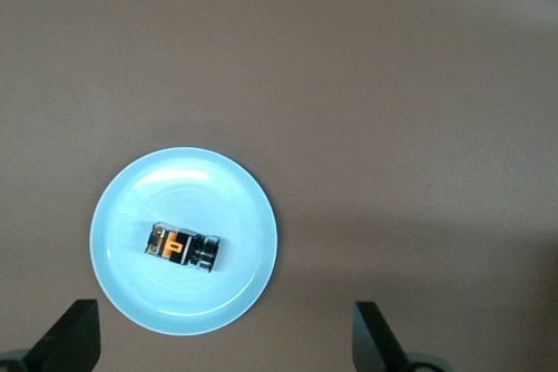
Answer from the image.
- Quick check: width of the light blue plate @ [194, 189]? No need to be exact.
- 186 mm
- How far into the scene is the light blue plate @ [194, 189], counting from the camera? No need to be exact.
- 442 mm
